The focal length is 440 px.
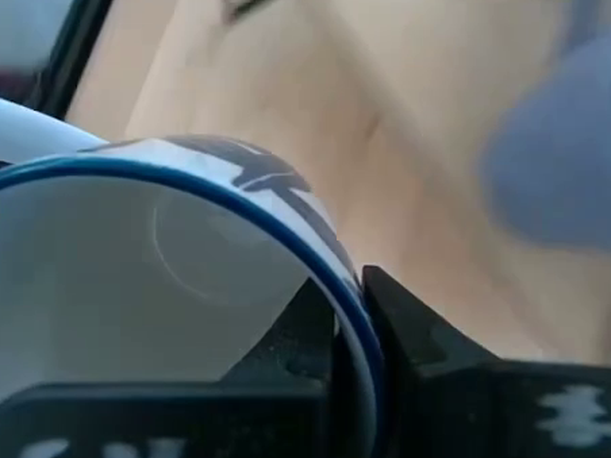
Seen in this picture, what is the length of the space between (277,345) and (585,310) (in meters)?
0.369

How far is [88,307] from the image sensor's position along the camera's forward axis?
125 millimetres

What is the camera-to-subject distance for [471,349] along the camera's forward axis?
0.069 metres

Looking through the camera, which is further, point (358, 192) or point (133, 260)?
point (358, 192)

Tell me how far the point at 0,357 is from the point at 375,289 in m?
0.090

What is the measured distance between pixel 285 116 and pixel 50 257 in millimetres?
257

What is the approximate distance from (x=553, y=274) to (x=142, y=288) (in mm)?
330

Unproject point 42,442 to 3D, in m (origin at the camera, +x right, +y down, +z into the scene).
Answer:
(-0.021, 0.017, 0.035)

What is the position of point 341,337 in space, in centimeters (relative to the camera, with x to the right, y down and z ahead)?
(0.6, 1.8, 7.4)

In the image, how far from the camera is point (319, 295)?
3.51 inches

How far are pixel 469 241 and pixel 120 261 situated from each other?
0.939 feet

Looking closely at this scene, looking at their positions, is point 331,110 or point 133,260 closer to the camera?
point 133,260

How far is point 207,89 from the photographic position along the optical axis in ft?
1.120

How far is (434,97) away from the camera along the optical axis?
0.359 metres

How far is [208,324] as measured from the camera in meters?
0.145

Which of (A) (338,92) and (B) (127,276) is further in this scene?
(A) (338,92)

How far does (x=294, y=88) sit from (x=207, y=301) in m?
0.241

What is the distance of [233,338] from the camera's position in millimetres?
143

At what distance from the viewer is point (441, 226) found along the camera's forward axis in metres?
0.350

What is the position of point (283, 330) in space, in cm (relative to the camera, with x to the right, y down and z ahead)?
(-0.4, 1.7, 7.4)

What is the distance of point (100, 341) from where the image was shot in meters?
0.125
